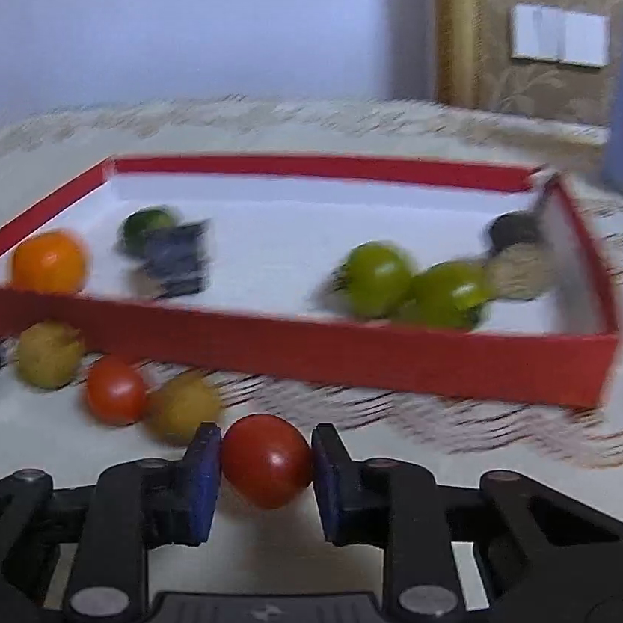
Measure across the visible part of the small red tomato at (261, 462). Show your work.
True size ~ 2.0 cm
Edge pixels: (234, 487), (297, 431)
Apparent size = sqrt((297 - 234)**2 + (487 - 431)**2) = 84 px
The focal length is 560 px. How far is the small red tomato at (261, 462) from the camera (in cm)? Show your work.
Depth = focal length * true size / apparent size = 560 * 2.0 / 84 = 13.3 cm
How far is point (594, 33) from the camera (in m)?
0.73
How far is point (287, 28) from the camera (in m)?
0.92
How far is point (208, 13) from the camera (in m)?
0.92
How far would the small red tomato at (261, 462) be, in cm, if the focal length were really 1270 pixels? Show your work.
Depth = focal length * true size / apparent size = 1270 * 2.0 / 84 = 30.2 cm
